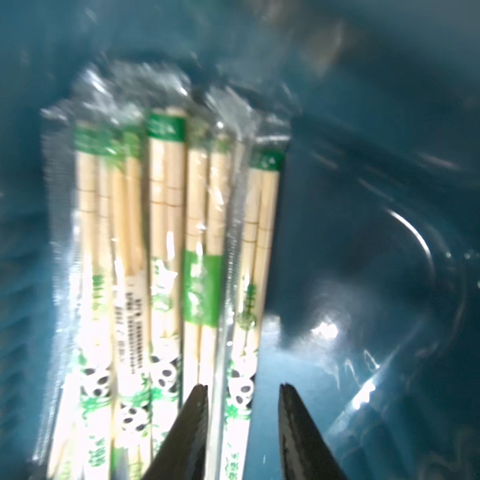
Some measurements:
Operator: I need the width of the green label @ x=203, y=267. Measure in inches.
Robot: 0.5 in
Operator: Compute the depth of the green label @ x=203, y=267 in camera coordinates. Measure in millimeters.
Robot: 90 mm
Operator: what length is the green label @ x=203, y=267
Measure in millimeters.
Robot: 25 mm
